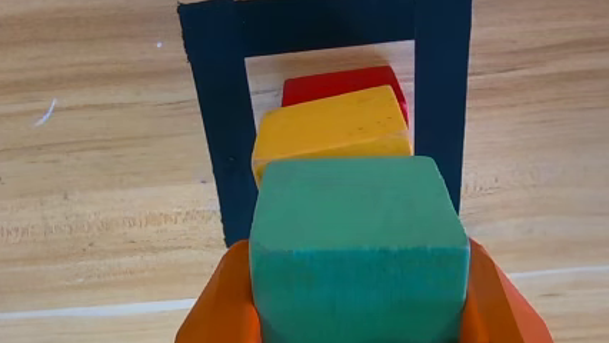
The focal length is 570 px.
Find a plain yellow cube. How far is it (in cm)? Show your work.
Position in the image: (350, 125)
Opposite edges: (254, 147), (403, 119)
Span in pixels = √((403 - 254)² + (147 - 119)²) = 152 px
Physical span ≈ 4.0 cm
Distance = focal length · physical span / span in pixels = 570 · 4.0 / 152 = 15.0 cm
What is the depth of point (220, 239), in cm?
24.8
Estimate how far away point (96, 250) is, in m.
0.250
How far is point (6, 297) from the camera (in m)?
0.262
